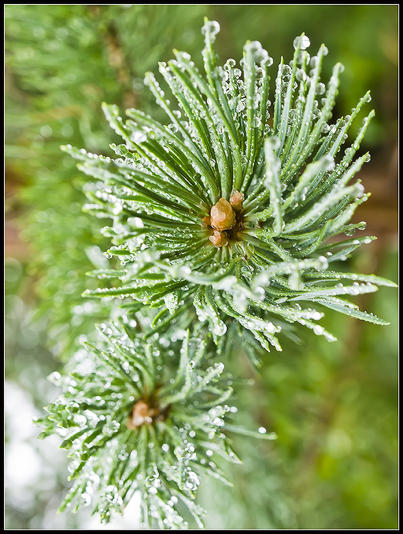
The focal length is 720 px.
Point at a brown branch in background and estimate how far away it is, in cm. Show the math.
Pixel: (117, 60)
Opposite edges: (97, 5), (133, 107)
Size in pixels = sqrt((133 - 97)^2 + (107 - 5)^2) = 108 px
True size ≈ 3.4 cm
Distance = focal length * true size / size in pixels = 720 * 3.4 / 108 = 22.7 cm
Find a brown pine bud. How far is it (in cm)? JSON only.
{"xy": [222, 215], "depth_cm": 15.1}
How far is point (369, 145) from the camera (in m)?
0.298
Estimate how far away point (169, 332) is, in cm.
16.9
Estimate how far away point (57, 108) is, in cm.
23.8
